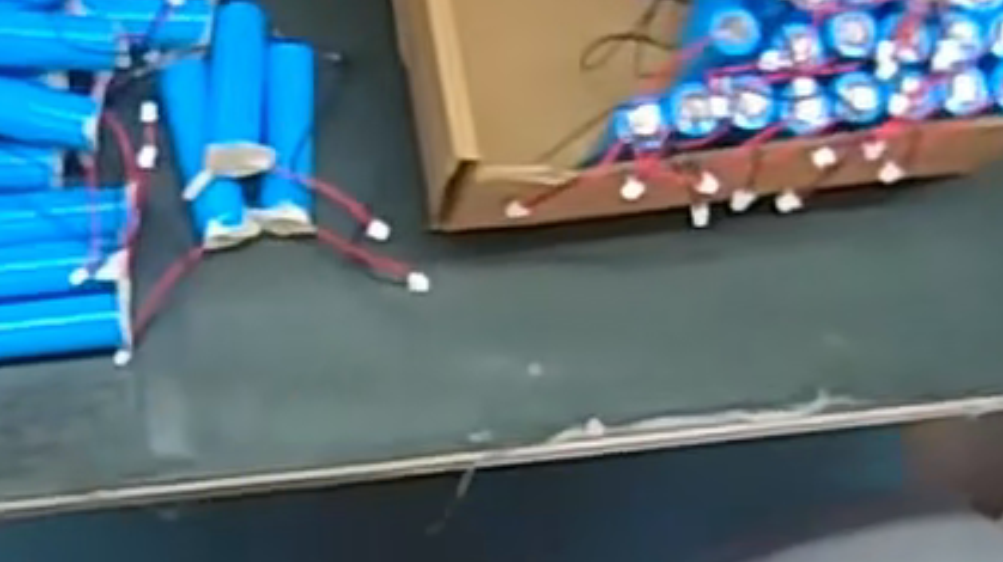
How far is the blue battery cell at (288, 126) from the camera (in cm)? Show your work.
Endpoints: (285, 39), (283, 236)
Real size: about 5.3 cm
Size in pixels = sqrt((285 - 283)^2 + (236 - 39)^2) = 197 px
Focal length: about 1530 px
Depth = focal length * real size / size in pixels = 1530 * 5.3 / 197 = 41.2 cm
